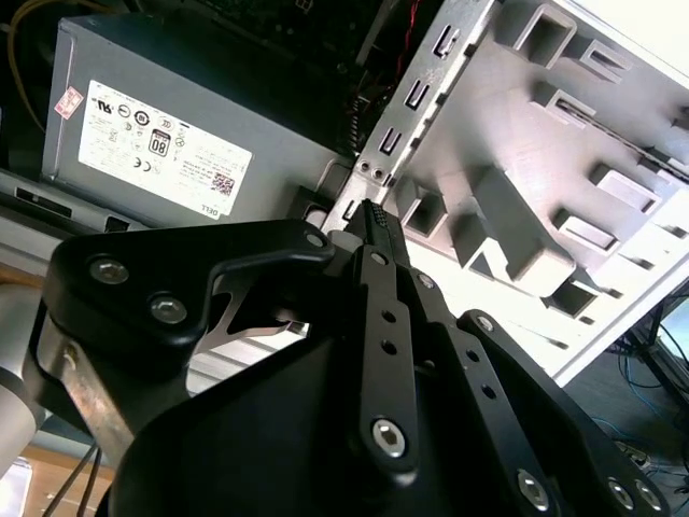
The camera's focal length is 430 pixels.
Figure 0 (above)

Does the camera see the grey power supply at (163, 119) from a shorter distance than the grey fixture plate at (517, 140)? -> yes
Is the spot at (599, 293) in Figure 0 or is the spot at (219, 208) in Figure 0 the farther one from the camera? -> the spot at (599, 293) in Figure 0
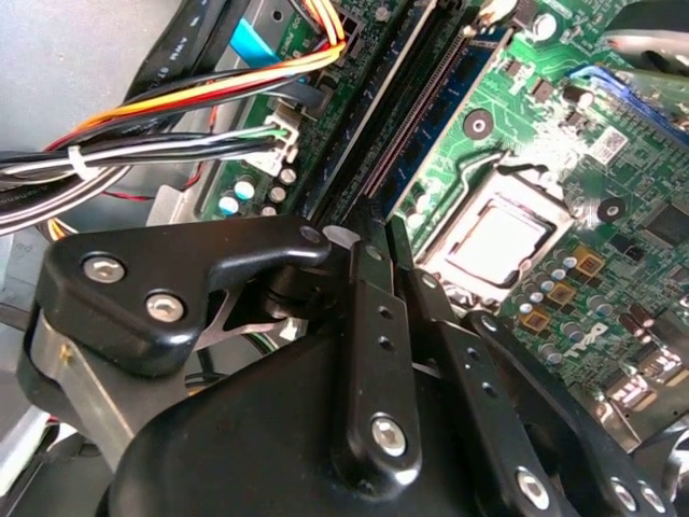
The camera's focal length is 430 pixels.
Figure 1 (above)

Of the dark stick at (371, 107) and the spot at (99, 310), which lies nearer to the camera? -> the spot at (99, 310)
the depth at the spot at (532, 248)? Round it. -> approx. 19 centimetres
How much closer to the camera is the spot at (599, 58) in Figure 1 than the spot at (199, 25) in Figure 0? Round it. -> 14 centimetres
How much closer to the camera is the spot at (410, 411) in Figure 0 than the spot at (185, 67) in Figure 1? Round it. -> 4 centimetres
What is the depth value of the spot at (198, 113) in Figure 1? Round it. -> approx. 17 centimetres
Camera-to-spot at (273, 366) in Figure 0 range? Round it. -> approx. 8 centimetres
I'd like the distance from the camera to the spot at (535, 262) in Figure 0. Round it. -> approx. 24 centimetres
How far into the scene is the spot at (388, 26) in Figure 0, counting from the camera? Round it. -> approx. 17 centimetres
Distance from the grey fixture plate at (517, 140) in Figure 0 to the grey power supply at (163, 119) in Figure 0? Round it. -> approx. 27 centimetres
